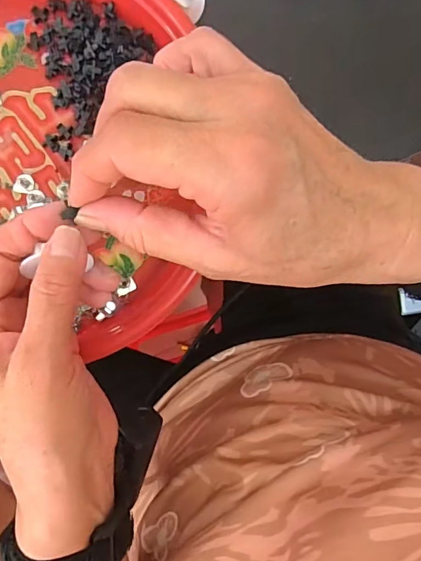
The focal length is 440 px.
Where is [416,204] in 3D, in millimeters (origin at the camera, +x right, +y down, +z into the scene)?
(80, -29, 181)

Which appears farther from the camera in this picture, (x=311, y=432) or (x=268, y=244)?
(x=311, y=432)

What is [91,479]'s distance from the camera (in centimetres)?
19.1

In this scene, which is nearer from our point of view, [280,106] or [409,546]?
[280,106]

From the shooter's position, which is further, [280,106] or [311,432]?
[311,432]

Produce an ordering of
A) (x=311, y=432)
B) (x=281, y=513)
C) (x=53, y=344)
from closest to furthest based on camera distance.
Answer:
(x=53, y=344) < (x=281, y=513) < (x=311, y=432)

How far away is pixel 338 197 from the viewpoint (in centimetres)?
16.1

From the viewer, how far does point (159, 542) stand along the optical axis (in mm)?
295

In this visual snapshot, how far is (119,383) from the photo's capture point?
53.4cm

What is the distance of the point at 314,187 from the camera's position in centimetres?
15.2

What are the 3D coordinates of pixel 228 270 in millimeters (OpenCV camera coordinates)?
(6, -4, 172)

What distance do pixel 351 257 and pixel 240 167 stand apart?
64 millimetres

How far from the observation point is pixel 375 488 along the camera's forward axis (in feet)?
0.71

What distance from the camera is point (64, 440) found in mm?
170

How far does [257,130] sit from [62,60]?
18.3 centimetres

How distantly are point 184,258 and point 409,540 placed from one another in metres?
0.15

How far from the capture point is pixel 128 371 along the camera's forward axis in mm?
539

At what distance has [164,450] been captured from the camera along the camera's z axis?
0.32 m

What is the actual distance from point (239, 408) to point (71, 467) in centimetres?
15.1

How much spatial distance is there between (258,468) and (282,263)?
0.15 meters

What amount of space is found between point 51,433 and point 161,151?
0.380 feet

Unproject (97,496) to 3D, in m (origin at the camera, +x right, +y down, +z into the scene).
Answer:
(-0.054, 0.103, 0.199)

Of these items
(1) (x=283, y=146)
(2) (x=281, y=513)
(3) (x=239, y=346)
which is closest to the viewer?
(1) (x=283, y=146)
